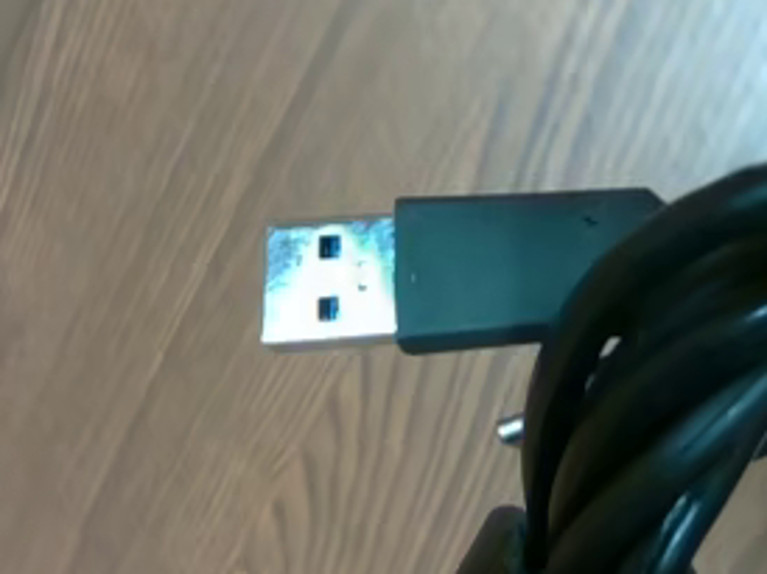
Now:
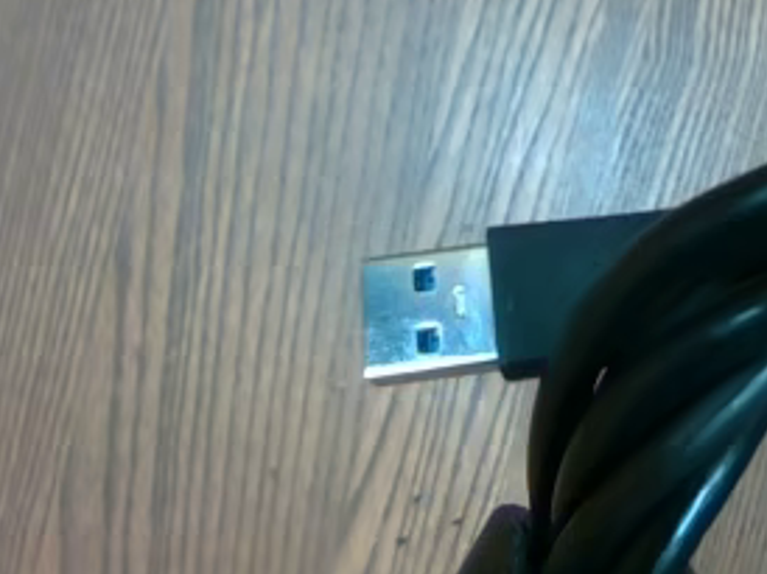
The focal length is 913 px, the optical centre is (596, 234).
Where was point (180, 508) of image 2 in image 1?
[603, 141]
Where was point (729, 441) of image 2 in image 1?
on the gripper
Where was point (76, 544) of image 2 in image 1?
[499, 148]
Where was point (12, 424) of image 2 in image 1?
[472, 25]
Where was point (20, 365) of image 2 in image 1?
out of view
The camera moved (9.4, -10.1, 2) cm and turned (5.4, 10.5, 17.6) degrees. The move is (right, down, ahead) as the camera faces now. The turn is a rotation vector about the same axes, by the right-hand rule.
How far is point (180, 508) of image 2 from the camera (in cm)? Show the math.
Match in image 1: (603, 141)
Lens distortion: small
Corrected for the turn = (603, 141) rotated by (-5.4, -10.5, -17.6) degrees = (421, 253)
Parallax in y = 253 − 508 = -255 px
Pixels from centre = 253 − 234 = 19 px
Depth = (focal length × move down − pixels from centre × move ahead) ÷ parallax = (913 × (-10.1) − 19 × 2) ÷ (-255) = (-9221.3 − 38) ÷ (-255) = -9259.3 ÷ (-255) = 36.3 cm
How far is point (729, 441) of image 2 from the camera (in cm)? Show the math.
Match in image 1: it moves with the camera, so can't triangulate
Depth by eye ≈ 7.5 cm
